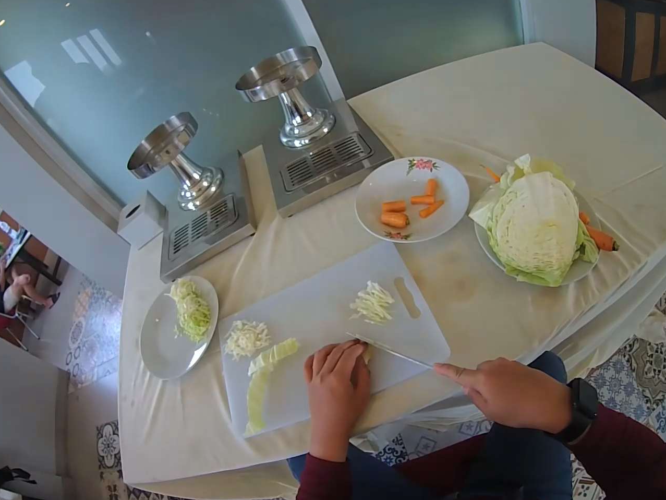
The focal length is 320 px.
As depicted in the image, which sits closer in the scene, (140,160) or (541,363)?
(541,363)

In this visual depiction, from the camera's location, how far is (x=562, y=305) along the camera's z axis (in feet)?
1.248

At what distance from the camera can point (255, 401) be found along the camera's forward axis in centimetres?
43.2

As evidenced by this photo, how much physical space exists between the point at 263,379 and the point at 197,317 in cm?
19.6

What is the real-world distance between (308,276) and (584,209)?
19.87 inches

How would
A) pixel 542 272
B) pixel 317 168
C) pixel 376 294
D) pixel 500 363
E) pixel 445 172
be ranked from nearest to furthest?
1. pixel 500 363
2. pixel 542 272
3. pixel 376 294
4. pixel 445 172
5. pixel 317 168

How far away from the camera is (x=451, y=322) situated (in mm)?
438

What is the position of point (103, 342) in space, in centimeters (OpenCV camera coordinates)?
(-169.2, 64.7, 184.9)

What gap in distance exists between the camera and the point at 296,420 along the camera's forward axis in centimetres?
42.7

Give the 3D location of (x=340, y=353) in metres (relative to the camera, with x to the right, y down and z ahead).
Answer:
(0.010, 0.136, 0.411)

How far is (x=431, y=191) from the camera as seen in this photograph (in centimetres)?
55.6

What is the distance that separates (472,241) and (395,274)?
0.138 m

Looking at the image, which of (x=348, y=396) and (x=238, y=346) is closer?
(x=348, y=396)

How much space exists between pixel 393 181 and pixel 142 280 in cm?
69.7

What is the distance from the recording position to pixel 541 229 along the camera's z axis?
1.194ft

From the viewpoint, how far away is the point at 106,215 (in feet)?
2.965

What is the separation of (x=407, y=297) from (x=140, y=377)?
1.903 feet

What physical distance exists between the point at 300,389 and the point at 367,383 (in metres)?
0.109

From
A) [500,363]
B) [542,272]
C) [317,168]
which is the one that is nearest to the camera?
[500,363]

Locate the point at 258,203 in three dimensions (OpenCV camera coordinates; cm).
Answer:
(-17.0, -10.7, 72.4)

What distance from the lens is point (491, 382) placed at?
280 millimetres

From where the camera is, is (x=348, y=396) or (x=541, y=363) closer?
(x=348, y=396)

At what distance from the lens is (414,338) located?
431 millimetres
